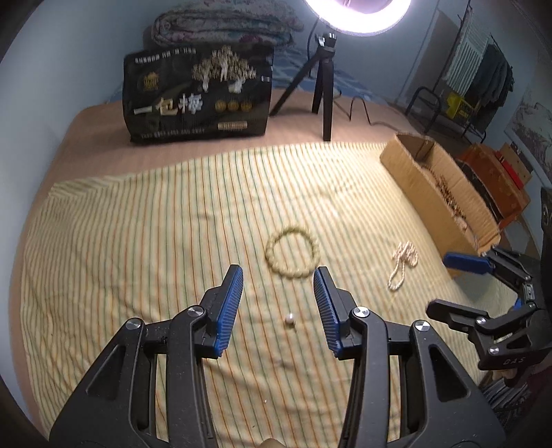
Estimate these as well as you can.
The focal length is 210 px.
Query: please estimate depth for pixel (154, 82)
Report lengths in m. Answer in JSON.
Result: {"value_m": 0.228}
Query: Seen from the camera, which is farther off, pixel (112, 195) or pixel (331, 143)? Answer in JSON.
Result: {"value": "pixel (331, 143)"}
Query: Work out how much farther pixel (177, 123) lies from the camera than pixel (342, 329) does. Report lengths in m. Answer in JSON.
Result: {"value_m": 0.214}
Query: I'd like the distance from the camera to pixel (249, 350). Report lengths in m. Answer in JSON.
Result: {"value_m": 0.156}
Query: Quick check: how far is pixel (112, 195) from pixel (331, 143)? Report lengths in m. Answer in JSON.
Result: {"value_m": 0.349}
Query: From the camera, how far is pixel (333, 219)? Report lengths in m. Answer in JSON.
Result: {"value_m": 0.253}
